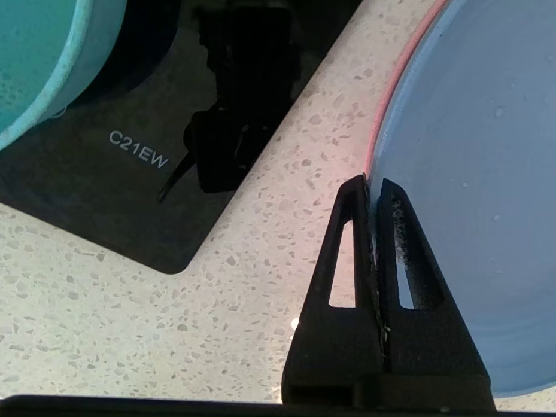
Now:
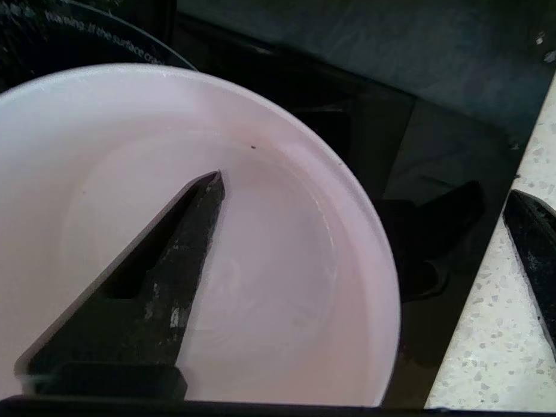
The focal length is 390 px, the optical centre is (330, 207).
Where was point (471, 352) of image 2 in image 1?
out of view
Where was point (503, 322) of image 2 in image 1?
out of view
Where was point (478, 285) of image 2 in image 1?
out of view
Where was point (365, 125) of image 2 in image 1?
out of view
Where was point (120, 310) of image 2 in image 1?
on the gripper
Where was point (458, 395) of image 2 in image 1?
out of view
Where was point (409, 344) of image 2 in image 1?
out of view
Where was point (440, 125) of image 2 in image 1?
out of view
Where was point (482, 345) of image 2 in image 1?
out of view
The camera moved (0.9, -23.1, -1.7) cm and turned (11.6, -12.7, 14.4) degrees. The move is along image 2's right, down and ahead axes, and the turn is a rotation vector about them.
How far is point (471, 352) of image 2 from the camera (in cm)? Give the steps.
In image 1: out of view, so can't triangulate
Depth by eye: about 16.7 cm
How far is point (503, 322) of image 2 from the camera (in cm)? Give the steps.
In image 1: out of view, so can't triangulate
Depth by eye: about 16.5 cm
